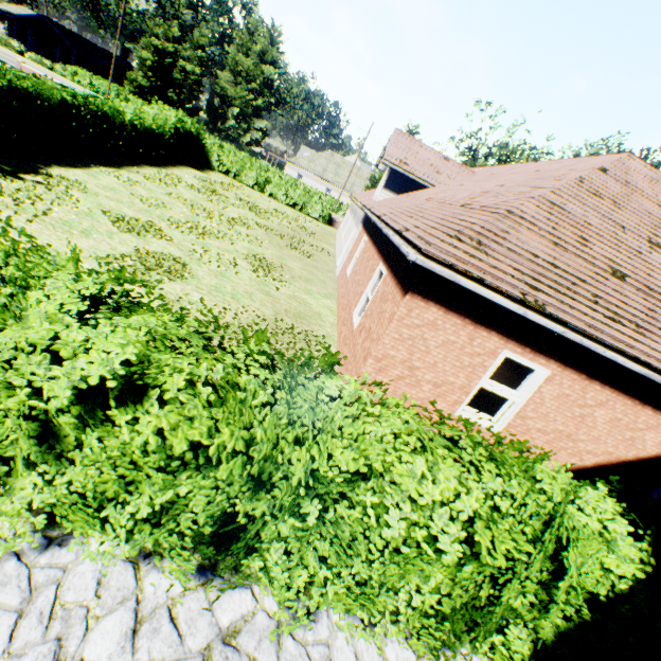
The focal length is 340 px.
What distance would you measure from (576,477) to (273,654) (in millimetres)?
7188

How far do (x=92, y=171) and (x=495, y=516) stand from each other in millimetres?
17131

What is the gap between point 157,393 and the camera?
7.74 feet

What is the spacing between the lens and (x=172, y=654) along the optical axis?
2769 mm

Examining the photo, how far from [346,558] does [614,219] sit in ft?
29.3

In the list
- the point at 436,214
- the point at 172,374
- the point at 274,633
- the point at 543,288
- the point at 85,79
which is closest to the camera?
the point at 172,374

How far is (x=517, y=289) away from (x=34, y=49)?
85.6m

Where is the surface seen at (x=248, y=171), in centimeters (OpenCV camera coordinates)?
(-740, -1433, 3025)

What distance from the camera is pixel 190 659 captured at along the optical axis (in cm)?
279

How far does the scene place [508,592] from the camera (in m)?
3.14

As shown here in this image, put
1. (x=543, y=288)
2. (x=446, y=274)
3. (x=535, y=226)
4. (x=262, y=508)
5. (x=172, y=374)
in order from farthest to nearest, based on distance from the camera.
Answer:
(x=535, y=226)
(x=543, y=288)
(x=446, y=274)
(x=262, y=508)
(x=172, y=374)

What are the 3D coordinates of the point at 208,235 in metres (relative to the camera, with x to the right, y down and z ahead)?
(-4.70, -3.64, 12.91)

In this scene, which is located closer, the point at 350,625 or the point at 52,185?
the point at 350,625

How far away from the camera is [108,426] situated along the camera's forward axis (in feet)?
8.26

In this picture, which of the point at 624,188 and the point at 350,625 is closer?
the point at 350,625

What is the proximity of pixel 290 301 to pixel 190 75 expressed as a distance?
69.9 metres

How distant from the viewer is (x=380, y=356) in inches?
245

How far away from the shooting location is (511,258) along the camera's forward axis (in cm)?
583

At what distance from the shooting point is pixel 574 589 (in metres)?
2.89

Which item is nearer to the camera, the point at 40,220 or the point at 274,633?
the point at 274,633

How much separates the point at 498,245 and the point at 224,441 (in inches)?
220

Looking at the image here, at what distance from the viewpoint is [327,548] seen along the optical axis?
2858 mm

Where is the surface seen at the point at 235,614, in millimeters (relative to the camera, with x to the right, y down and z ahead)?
(-891, 2661, 3183)
